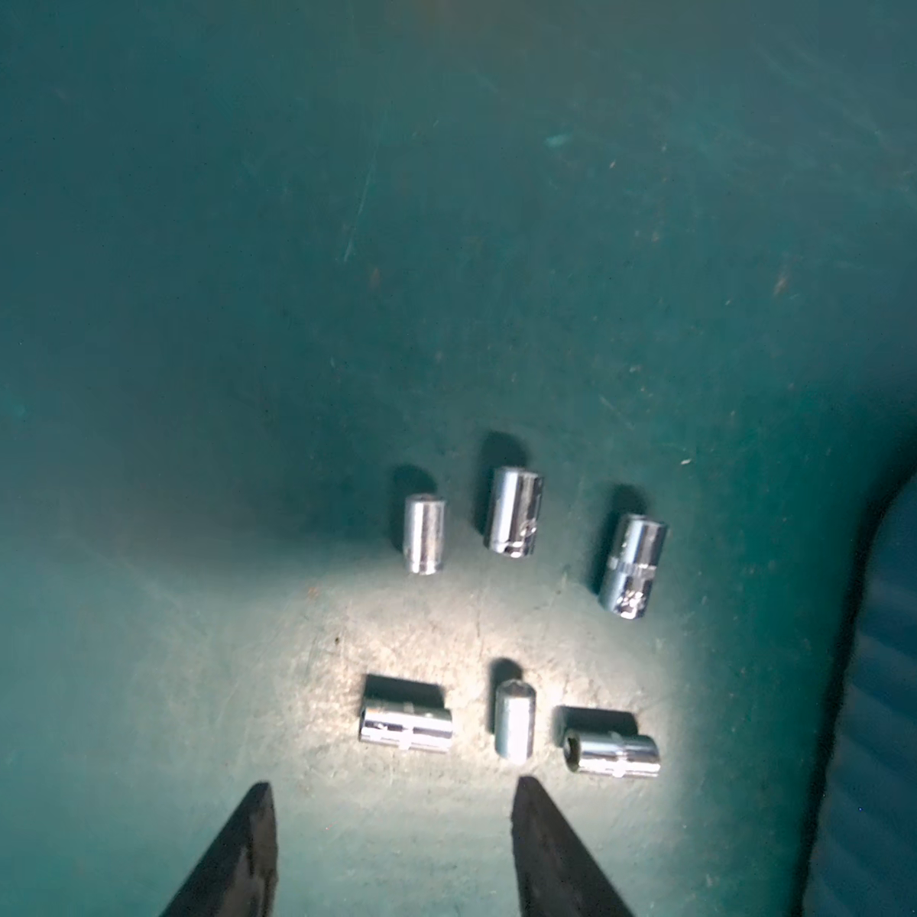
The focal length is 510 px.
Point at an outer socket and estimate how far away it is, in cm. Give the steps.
Position in the image: (517, 485)
Opposite edges: (507, 556), (520, 468)
Apparent span = √((520 − 507)² + (556 − 468)²) = 89 px
Physical span ≈ 2.2 cm
Distance from the camera = focal length × physical span ÷ apparent span = 510 × 2.2 ÷ 89 = 12.6 cm
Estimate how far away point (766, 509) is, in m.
0.147
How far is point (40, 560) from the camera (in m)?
0.135
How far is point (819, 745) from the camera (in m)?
0.163
